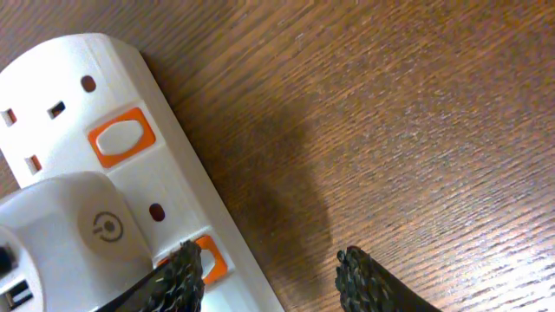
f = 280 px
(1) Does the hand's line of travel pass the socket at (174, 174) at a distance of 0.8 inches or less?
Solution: No.
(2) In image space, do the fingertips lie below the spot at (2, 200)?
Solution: Yes.
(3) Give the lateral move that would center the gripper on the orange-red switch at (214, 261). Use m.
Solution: 0.021 metres to the left, more or less.
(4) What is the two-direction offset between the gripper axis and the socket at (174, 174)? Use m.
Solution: It's 0.037 metres to the left and 0.022 metres up.
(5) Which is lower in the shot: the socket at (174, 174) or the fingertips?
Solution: The fingertips are lower in the shot.
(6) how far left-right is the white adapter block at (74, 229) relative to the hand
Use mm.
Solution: Something like 52 millimetres to the left.
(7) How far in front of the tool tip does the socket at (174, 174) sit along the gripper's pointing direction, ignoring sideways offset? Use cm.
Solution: It's 1.9 centimetres.
